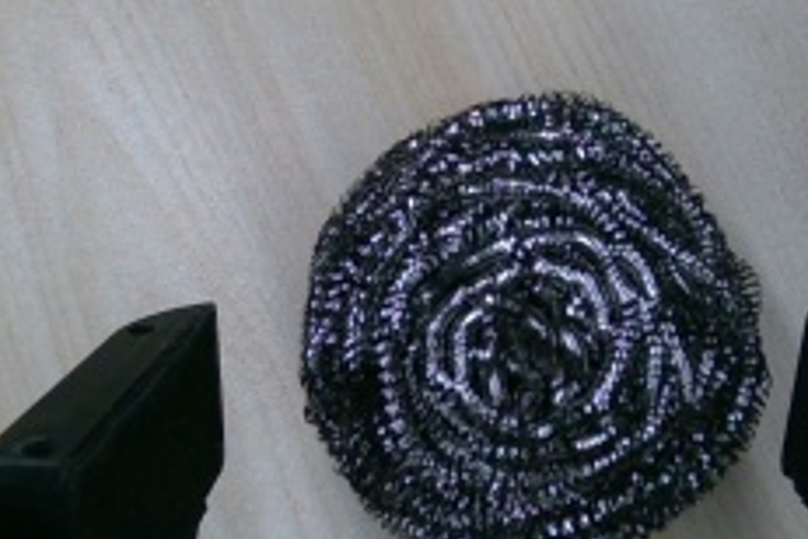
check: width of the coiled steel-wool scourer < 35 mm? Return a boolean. false
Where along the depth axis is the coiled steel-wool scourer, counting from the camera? 86 mm
